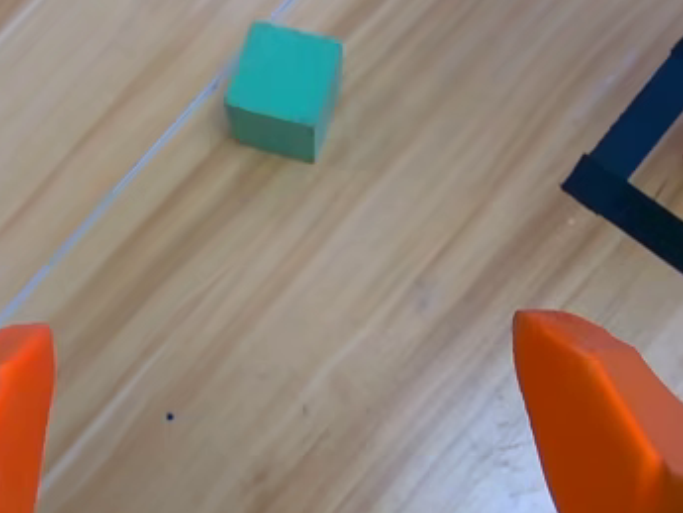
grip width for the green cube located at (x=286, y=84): 4 cm
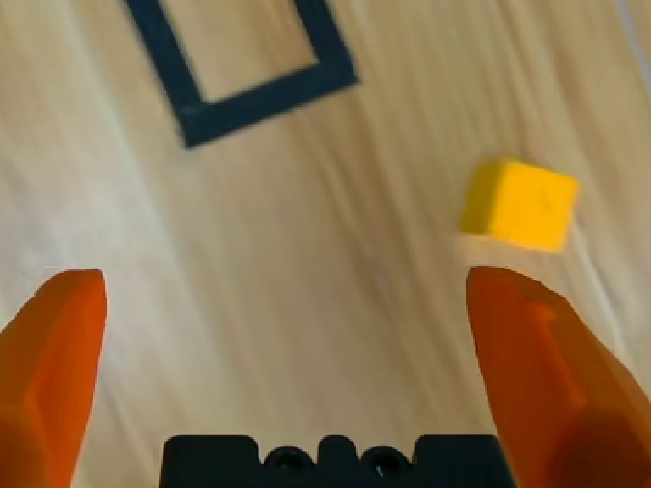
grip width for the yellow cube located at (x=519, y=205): 5 cm
